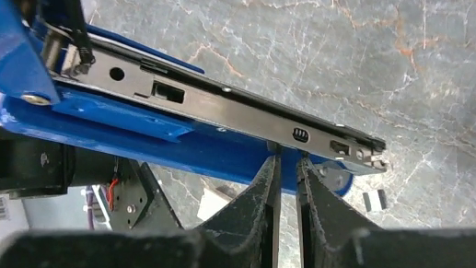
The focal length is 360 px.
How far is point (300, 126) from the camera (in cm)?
14.8
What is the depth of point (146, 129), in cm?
12.8
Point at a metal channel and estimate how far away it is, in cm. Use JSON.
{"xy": [143, 82], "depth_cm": 11.6}
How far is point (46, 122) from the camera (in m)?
0.114
